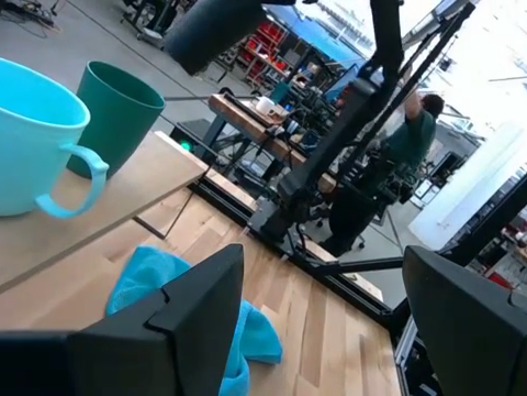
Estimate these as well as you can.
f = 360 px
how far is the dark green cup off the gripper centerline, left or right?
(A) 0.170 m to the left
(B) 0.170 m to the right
A
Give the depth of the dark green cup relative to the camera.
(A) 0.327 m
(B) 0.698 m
A
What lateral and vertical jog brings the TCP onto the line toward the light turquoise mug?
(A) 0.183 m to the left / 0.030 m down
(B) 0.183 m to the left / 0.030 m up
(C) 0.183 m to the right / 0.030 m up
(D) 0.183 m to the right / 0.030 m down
B
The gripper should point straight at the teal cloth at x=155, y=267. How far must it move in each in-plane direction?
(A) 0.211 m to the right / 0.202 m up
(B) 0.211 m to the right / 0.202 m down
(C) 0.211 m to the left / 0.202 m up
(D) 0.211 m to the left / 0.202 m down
D
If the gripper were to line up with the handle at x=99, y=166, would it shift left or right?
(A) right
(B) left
B
